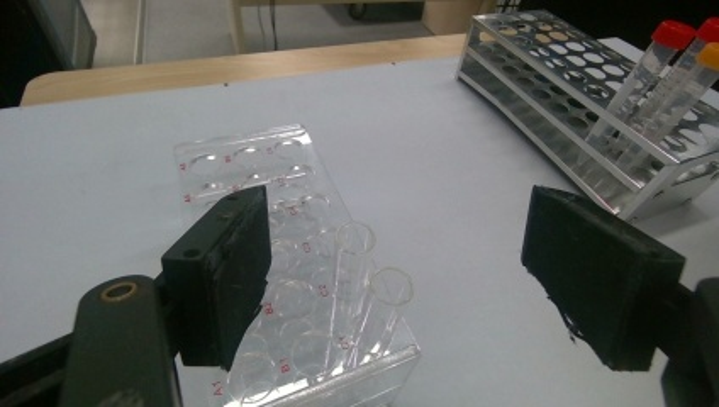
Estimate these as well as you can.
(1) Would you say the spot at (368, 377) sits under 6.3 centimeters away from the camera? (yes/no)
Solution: no
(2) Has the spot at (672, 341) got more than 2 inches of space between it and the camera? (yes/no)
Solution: yes
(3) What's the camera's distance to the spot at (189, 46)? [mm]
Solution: 1847 millimeters
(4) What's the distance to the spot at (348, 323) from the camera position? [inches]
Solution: 6.0 inches
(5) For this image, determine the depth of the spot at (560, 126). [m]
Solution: 0.319 meters
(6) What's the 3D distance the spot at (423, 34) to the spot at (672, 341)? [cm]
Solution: 232.5 centimeters
